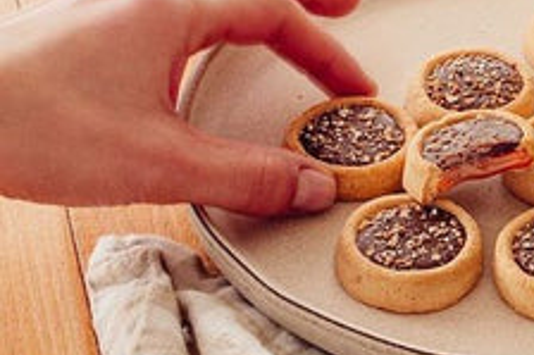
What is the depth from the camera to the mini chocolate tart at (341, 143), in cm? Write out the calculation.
Opposite edges: (284, 140), (408, 140)
Real size parallel to the image plane ≈ 4.2 cm
Apparent size = 408 - 284 = 124 px
Focal length ≈ 2790 px
Distance = focal length × real size / apparent size = 2790 × 4.2 / 124 = 94.5 cm
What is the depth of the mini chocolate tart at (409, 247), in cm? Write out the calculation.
Opposite edges: (334, 254), (484, 254)
Real size parallel to the image plane ≈ 4.8 cm
Apparent size = 484 - 334 = 150 px
Distance = focal length × real size / apparent size = 2790 × 4.8 / 150 = 89.3 cm
